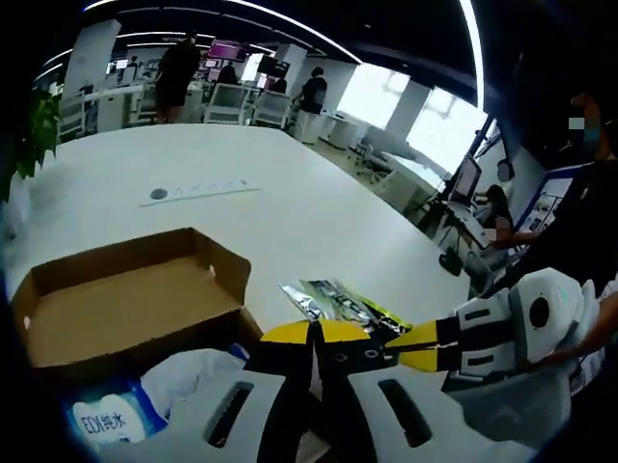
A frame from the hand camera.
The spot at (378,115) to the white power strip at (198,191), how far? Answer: Estimated: 5.14 m.
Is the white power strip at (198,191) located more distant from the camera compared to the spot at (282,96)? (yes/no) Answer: No.
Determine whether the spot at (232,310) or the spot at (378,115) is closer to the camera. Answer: Going with the spot at (232,310).
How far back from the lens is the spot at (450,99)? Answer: Its depth is about 3.12 m.
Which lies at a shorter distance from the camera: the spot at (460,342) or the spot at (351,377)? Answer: The closer one is the spot at (351,377).
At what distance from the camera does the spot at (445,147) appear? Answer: The spot at (445,147) sits about 3.53 m away.
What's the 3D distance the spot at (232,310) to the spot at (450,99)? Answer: Roughly 5.20 m.
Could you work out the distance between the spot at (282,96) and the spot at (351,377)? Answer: Best guess: 3.33 m.
